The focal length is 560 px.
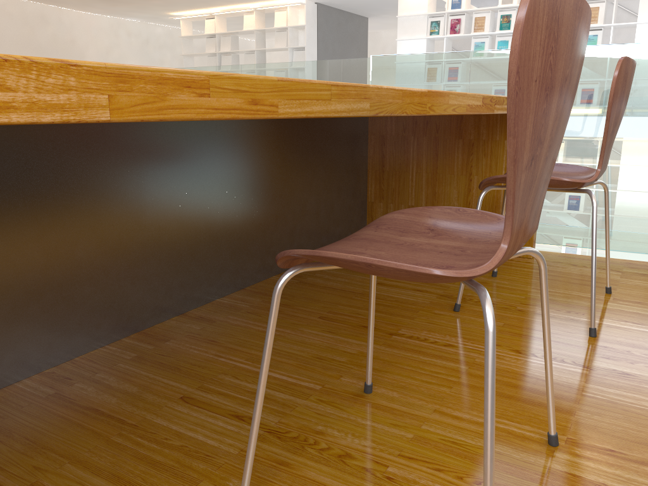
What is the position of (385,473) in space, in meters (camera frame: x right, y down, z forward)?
(0.10, 0.37, 0.90)

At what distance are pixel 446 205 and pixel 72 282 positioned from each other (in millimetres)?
1529

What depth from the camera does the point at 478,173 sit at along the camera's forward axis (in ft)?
7.35

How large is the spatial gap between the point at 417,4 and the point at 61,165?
7.99 metres

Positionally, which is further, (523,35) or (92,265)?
(92,265)

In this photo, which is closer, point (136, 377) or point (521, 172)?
point (521, 172)

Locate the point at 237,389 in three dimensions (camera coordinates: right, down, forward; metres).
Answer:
(-0.18, 0.31, 1.17)

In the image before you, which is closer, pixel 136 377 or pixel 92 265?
pixel 136 377

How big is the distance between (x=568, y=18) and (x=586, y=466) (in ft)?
2.32

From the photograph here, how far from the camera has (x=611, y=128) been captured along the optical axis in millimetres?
1414

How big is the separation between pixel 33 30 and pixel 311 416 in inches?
418

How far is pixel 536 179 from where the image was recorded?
2.24 ft

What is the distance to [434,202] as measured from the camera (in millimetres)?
2361

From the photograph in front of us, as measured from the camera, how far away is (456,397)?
1137 millimetres

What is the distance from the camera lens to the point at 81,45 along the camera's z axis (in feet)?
34.1

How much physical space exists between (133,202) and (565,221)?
5.45 ft

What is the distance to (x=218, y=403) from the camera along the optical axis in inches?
43.9

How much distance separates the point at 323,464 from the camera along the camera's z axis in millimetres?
925

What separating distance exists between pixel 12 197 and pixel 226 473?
0.71 metres

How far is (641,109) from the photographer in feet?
6.70

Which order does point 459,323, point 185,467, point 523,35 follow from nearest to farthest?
1. point 523,35
2. point 185,467
3. point 459,323

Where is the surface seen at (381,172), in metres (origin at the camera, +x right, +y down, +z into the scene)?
(0.25, -0.31, 2.46)

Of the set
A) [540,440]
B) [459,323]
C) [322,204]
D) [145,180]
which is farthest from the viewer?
[322,204]
